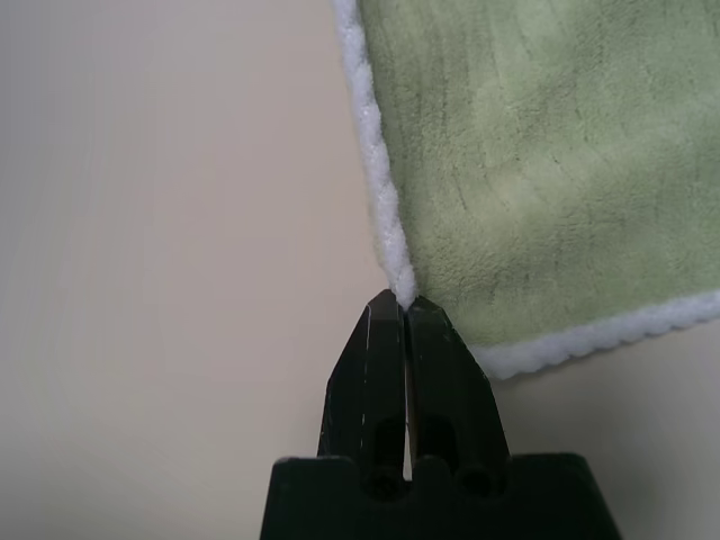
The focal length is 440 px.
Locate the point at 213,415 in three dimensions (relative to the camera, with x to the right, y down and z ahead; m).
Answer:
(-0.056, 0.056, 0.174)

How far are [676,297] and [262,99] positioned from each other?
6.67 inches

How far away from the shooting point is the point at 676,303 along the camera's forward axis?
0.148 meters

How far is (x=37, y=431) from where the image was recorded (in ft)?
0.586

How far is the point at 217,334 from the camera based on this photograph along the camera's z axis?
176 mm

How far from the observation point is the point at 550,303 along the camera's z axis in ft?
0.484

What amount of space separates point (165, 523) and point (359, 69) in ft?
0.604

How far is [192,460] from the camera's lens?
0.174 meters

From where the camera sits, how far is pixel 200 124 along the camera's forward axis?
18.1cm

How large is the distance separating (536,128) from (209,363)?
0.487ft

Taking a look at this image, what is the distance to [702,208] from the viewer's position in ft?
0.489

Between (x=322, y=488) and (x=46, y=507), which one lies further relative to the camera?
(x=46, y=507)

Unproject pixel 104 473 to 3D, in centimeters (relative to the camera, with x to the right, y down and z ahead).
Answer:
(-10.1, 8.0, 17.6)

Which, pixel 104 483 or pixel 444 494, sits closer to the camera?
pixel 444 494

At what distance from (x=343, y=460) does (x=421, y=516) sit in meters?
0.014

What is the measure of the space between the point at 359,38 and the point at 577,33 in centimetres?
7.4

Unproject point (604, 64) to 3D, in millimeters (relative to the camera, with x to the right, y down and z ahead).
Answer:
(84, -70, 147)

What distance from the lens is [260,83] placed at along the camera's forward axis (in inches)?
7.08

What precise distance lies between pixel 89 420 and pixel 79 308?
4.5 cm

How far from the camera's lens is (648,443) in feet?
0.531
